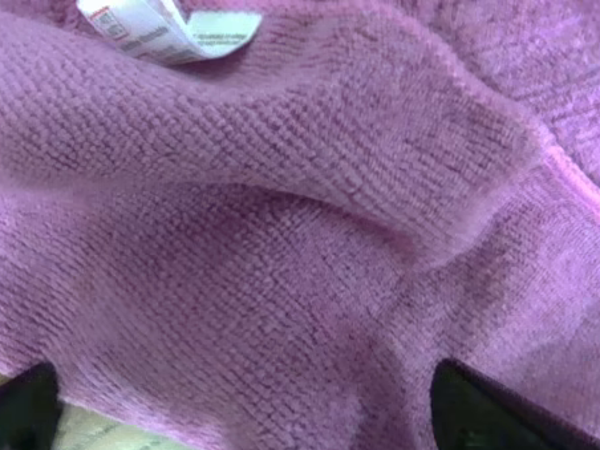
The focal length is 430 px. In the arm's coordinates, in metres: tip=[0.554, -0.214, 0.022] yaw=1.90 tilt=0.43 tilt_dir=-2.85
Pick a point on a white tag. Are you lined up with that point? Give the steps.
White tag: pixel (141, 24)
Where the gripper would land: (237, 386)
Offset right in the image ≈ -0.021 m
Offset up in the image ≈ 0.079 m
Image right, in the arm's axes = (cos(yaw), sin(yaw)) = (cos(1.90), sin(1.90)) = (-0.323, 0.946)
Image up, in the arm's axes = (-sin(yaw), cos(yaw)) = (-0.946, -0.323)
Move = offset right × image right + offset up × image up = -0.021 × (-0.323, 0.946) + 0.079 × (-0.946, -0.323) = (-0.068, -0.045) m
Target = tip + move = (0.554, -0.214) + (-0.068, -0.045) = (0.486, -0.259) m
Distance to move = √((-0.068)² + (-0.045)²) = 0.082 m
Lined up (within 0.02 m)? 0.082 ≥ 0.02, so no
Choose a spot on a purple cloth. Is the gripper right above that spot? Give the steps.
Purple cloth: pixel (252, 227)
Where the gripper would land: (237, 386)
Offset right in the image ≈ 0.003 m
Offset up in the image ≈ 0.037 m
Image right, in the arm's axes = (cos(yaw), sin(yaw)) = (cos(1.90), sin(1.90)) = (-0.323, 0.946)
Image up, in the arm's axes = (-sin(yaw), cos(yaw)) = (-0.946, -0.323)
Move = offset right × image right + offset up × image up = 0.003 × (-0.323, 0.946) + 0.037 × (-0.946, -0.323) = (-0.036, -0.009) m
Target = tip + move = (0.554, -0.214) + (-0.036, -0.009) = (0.518, -0.223) m
Distance to move = √((-0.036)² + (-0.009)²) = 0.037 m
Lined up (within 0.02 m)? 0.037 ≥ 0.02, so no
